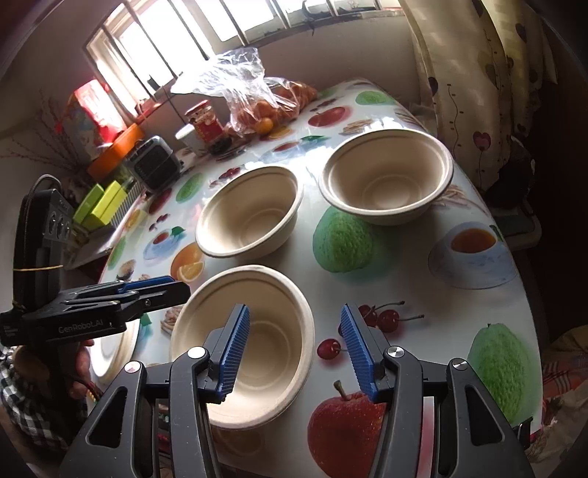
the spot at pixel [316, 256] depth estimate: 223 millimeters
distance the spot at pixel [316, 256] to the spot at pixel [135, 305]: 168 millimeters
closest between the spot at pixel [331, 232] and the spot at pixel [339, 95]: the spot at pixel [331, 232]
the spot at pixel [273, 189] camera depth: 266 millimeters
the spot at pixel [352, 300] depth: 183 millimeters
